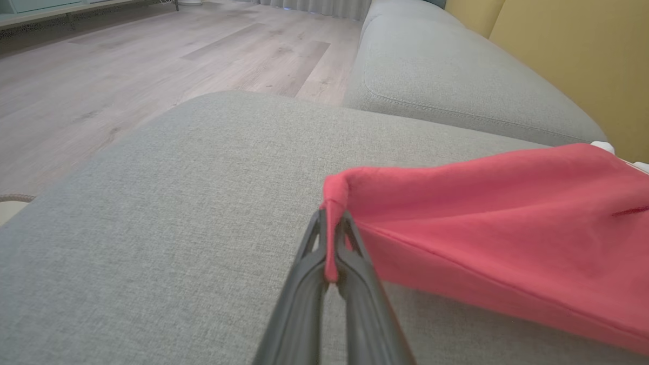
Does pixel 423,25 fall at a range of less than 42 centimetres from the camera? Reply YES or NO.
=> NO
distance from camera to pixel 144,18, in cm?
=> About 211.6 centimetres
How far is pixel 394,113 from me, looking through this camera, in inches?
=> About 20.3 inches
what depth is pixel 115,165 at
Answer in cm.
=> About 23.4 centimetres
